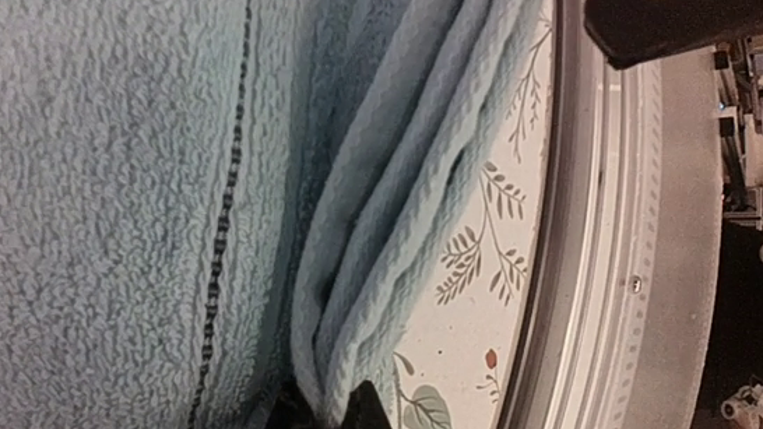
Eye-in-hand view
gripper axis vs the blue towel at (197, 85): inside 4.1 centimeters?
no

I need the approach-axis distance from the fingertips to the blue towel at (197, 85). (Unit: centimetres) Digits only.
1.6

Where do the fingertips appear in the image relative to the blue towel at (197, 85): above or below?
below

